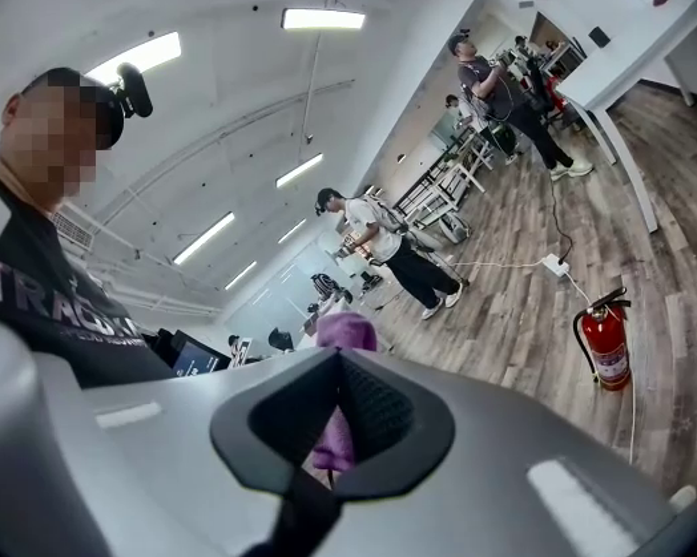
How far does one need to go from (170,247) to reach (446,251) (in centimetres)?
504.3

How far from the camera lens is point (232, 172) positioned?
3080mm

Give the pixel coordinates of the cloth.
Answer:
[343, 330]

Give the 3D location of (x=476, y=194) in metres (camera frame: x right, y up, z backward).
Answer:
(2.542, 1.571, -3.353)

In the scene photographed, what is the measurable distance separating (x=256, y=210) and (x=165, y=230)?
93.34 inches

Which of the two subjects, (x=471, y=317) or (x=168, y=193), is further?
(x=168, y=193)

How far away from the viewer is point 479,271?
1747 mm

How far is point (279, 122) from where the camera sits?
2895mm

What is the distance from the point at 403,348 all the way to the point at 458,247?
158.6 centimetres

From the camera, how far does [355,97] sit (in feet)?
10.824

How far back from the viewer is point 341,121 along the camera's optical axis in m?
3.895

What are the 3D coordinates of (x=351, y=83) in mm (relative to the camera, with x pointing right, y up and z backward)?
(100, 3939, -2960)

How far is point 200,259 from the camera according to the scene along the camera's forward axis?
4.267 metres

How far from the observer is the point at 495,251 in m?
1.712

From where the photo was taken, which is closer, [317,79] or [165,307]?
[317,79]

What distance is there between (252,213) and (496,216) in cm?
520.1

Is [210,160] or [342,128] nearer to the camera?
[210,160]

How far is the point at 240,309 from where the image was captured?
548.6 cm
